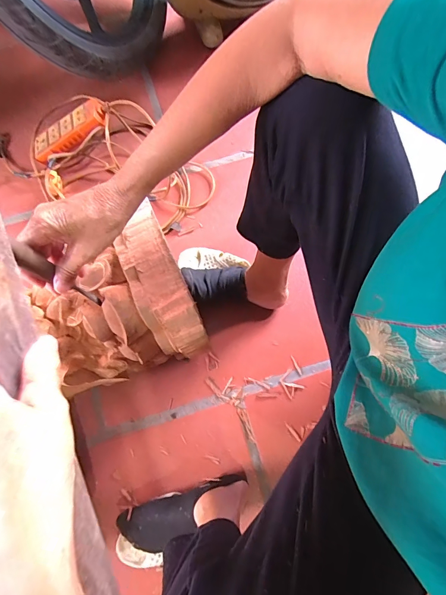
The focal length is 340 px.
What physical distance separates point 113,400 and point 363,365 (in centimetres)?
51.8

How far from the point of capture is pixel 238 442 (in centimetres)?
64.7

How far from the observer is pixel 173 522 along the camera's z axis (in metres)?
0.57

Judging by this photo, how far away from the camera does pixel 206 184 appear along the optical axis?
776 mm

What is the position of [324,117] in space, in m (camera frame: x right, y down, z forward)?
(0.088, -0.156, 0.296)

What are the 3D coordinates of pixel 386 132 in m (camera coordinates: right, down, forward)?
(0.147, -0.149, 0.307)

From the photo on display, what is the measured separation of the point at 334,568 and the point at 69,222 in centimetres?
39.9

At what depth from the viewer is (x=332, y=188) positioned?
1.119 ft

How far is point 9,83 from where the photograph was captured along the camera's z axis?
2.755 feet

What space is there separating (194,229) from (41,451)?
24.44 inches

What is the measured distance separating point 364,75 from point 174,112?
16.2 cm

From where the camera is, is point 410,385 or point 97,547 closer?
point 97,547

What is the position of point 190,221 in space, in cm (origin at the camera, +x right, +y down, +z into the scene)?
(-7.2, -17.1, 76.1)

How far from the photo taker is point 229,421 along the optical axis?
0.66 metres

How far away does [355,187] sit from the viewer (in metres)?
0.34

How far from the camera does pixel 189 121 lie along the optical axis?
1.006ft

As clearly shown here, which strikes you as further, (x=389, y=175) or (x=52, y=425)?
(x=389, y=175)

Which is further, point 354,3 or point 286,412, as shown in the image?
point 286,412

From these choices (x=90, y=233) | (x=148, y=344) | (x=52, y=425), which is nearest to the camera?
(x=52, y=425)

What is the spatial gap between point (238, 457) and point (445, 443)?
0.49 m

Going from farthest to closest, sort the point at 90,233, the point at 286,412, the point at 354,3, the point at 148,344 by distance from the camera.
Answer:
the point at 286,412 → the point at 148,344 → the point at 90,233 → the point at 354,3

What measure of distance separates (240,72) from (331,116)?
0.09 m

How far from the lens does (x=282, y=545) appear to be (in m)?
0.29
